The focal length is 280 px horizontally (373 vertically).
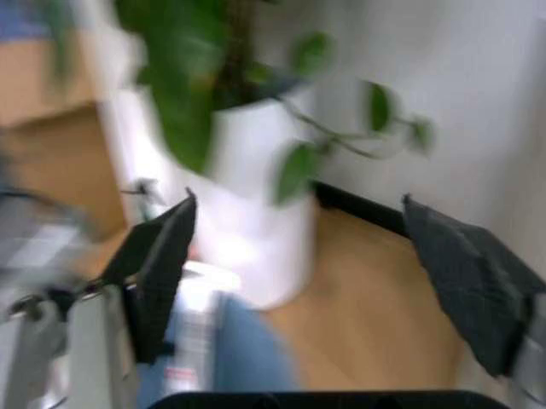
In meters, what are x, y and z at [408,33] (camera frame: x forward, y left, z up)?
(0.718, -0.360, 0.341)

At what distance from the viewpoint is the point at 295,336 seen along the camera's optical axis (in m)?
0.683

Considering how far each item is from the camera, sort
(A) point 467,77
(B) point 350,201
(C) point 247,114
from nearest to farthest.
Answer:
(C) point 247,114, (A) point 467,77, (B) point 350,201

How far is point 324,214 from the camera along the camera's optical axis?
103.5 centimetres

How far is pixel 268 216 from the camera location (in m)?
0.637

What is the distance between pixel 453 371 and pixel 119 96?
106.7 centimetres

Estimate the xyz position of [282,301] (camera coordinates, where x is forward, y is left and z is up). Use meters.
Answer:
(0.757, -0.031, -0.196)

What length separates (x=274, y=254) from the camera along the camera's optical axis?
68.7 cm

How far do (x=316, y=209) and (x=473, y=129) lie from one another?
0.525 m

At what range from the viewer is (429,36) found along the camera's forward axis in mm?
685

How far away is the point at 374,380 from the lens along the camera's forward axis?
582 millimetres

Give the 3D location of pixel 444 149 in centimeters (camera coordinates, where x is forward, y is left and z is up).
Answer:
(73.9, -47.0, 11.5)

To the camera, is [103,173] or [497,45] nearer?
[497,45]

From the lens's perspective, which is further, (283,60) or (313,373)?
(283,60)

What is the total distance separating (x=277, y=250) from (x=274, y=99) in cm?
27.9

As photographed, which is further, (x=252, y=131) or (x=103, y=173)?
(x=103, y=173)

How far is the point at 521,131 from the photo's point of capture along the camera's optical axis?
2.014 feet

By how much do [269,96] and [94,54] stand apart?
26.38 inches

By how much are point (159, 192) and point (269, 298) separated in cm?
44.8

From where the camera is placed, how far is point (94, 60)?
0.885 m

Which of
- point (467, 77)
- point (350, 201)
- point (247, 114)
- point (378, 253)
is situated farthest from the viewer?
point (350, 201)

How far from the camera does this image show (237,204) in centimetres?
62.1

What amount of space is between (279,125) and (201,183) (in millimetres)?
205
